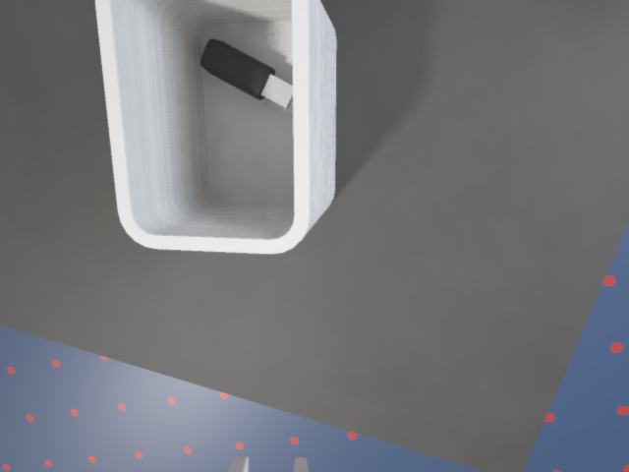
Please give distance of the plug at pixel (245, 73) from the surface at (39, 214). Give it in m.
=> 0.182
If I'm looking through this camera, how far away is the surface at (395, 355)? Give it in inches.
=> 11.1
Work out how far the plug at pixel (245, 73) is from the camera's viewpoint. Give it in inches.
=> 9.4
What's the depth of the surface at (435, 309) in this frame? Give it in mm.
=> 270
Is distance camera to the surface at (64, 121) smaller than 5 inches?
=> No.
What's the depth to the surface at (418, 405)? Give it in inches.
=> 11.3
